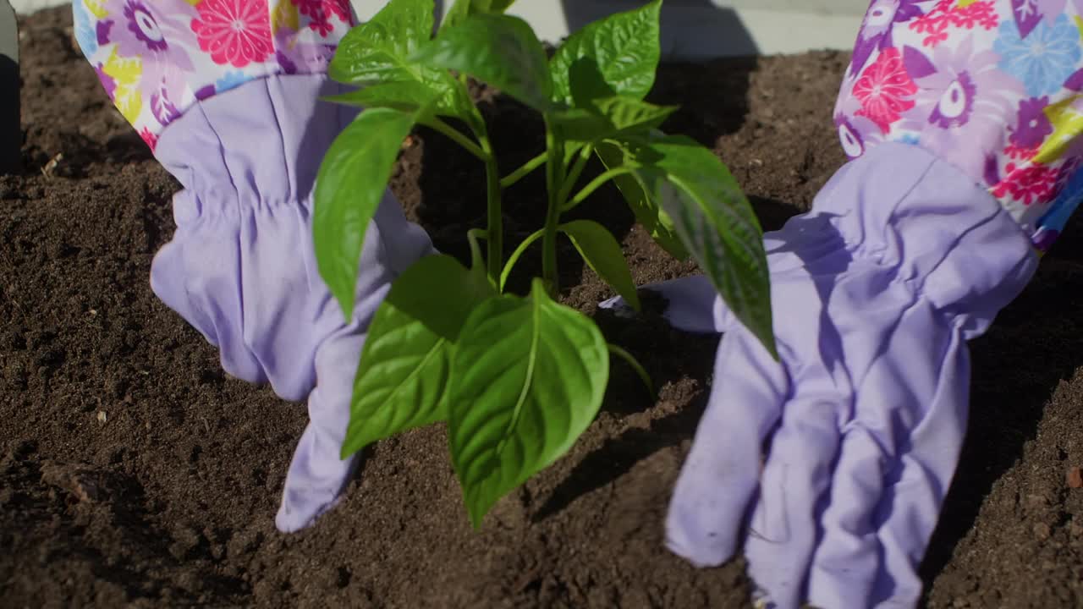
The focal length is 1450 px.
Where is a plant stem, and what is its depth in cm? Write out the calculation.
Pixel: (552, 208)
Opposite edges: (548, 119), (550, 295)
Span in pixels = √((550 - 548)² + (295 - 119)²) = 176 px
Physical span ≈ 7.5 cm
Depth = focal length · physical span / span in pixels = 1450 · 7.5 / 176 = 61.8 cm
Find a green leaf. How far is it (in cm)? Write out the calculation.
Pixel: (520, 392)
Opposite edges: (470, 518), (557, 304)
Span in pixels = √((557 - 470)² + (518 - 304)²) = 231 px
Physical span ≈ 9.0 cm
Depth = focal length · physical span / span in pixels = 1450 · 9.0 / 231 = 56.5 cm
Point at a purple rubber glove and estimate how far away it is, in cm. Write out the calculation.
Pixel: (846, 384)
Opposite edges: (765, 592), (937, 159)
Span in pixels = √((937 - 765)² + (592 - 159)²) = 466 px
Physical span ≈ 19.7 cm
Depth = focal length · physical span / span in pixels = 1450 · 19.7 / 466 = 61.3 cm
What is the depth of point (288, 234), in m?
0.668
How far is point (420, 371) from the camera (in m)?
0.588
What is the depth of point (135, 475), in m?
0.691
